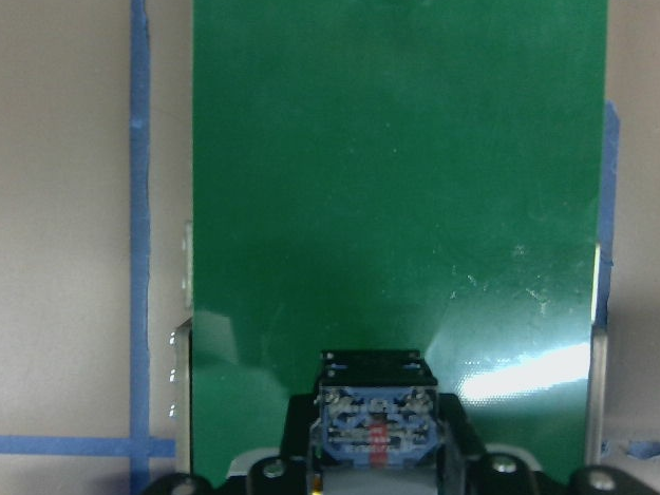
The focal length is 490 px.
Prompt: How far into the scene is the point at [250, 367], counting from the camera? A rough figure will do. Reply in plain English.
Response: In this image, the depth of the point at [250, 367] is roughly 18 cm.

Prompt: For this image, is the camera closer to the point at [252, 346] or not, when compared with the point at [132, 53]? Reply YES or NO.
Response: YES.

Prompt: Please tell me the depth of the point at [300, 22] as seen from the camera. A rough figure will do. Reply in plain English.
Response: Looking through the camera, the point at [300, 22] is about 18 cm away.

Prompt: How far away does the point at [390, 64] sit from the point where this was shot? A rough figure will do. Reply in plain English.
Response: The range from the camera to the point at [390, 64] is 18 cm.

